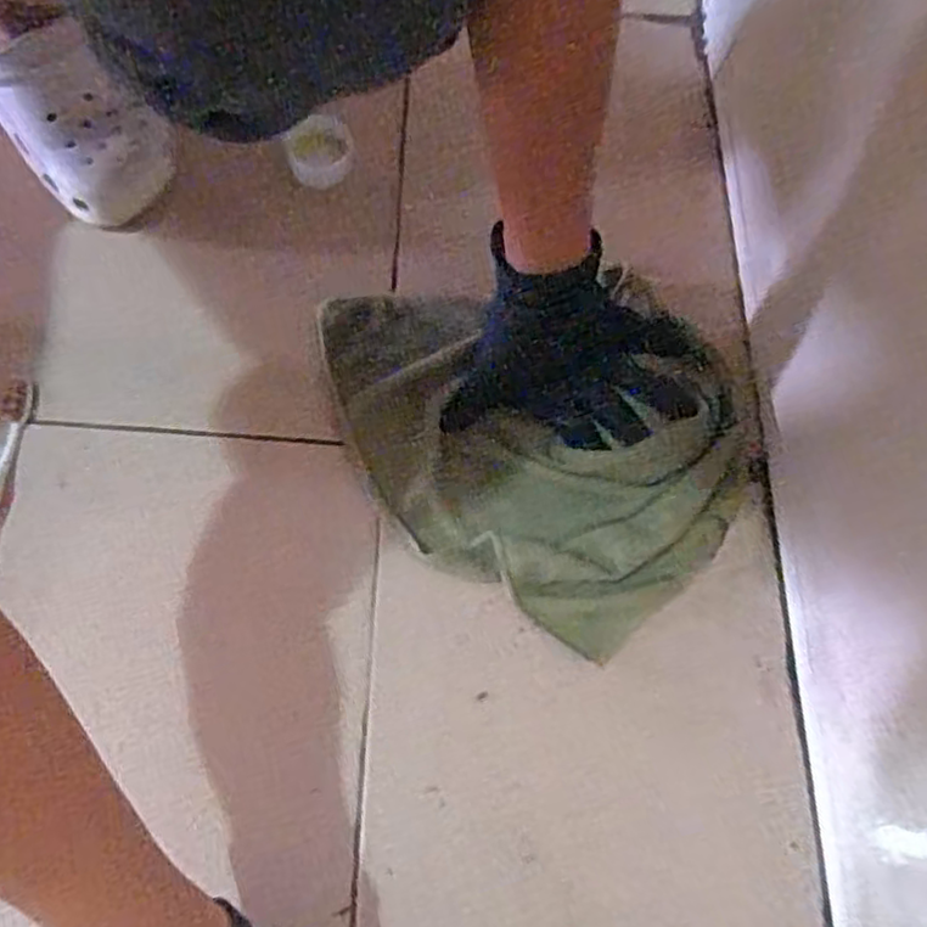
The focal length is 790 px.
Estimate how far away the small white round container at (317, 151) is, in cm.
59.7
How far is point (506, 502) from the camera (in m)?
0.525
